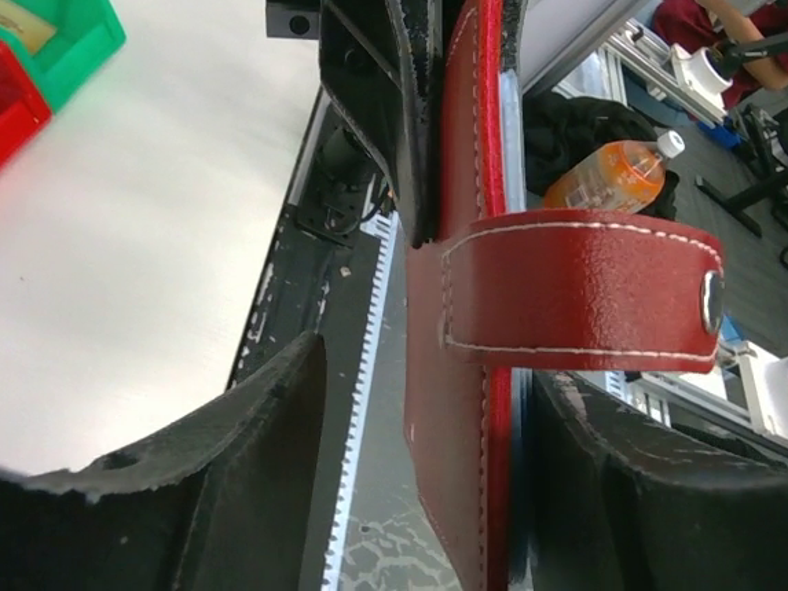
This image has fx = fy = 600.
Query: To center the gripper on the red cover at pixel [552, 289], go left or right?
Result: Right.
